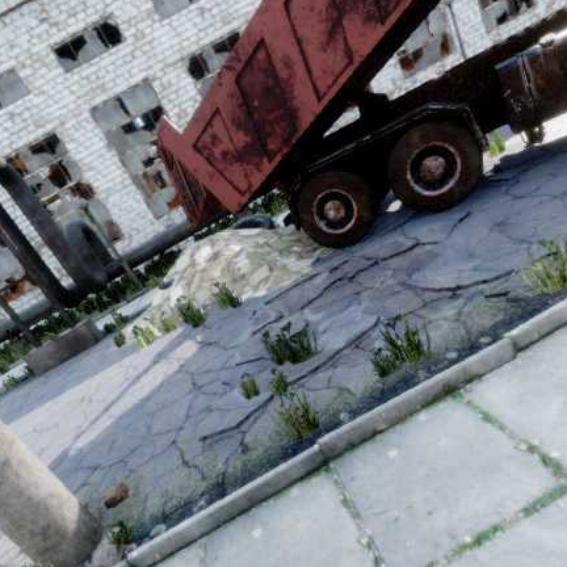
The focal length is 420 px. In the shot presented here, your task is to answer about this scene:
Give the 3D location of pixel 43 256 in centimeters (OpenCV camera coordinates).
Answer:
(-1091, -113, 1928)

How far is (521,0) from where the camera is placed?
3062cm

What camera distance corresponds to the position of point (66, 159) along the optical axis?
1368 inches

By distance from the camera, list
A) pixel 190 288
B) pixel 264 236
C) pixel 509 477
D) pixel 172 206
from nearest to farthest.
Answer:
pixel 509 477 < pixel 190 288 < pixel 264 236 < pixel 172 206

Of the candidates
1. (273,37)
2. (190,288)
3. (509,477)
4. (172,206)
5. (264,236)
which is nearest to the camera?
(509,477)

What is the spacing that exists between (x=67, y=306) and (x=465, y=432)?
44.6 feet

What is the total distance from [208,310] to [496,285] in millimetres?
5221

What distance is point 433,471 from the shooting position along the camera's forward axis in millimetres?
2323

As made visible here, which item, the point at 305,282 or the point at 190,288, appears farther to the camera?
the point at 190,288

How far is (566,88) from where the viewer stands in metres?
5.15

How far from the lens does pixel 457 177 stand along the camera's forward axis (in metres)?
6.15

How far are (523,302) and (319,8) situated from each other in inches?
178

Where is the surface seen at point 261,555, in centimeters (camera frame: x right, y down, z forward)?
(-13, 162, 233)

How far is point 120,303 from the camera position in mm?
13894

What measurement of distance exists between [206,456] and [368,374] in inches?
62.6

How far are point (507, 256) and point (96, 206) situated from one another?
119ft

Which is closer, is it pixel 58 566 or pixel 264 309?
pixel 58 566

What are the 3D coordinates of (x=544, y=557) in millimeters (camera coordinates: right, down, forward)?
(1107, 1164, 1673)

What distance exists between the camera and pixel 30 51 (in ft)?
58.7

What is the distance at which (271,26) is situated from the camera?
19.6 ft

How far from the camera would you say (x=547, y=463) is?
6.73ft

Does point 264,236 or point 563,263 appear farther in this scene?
point 264,236

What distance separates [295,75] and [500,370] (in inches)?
194
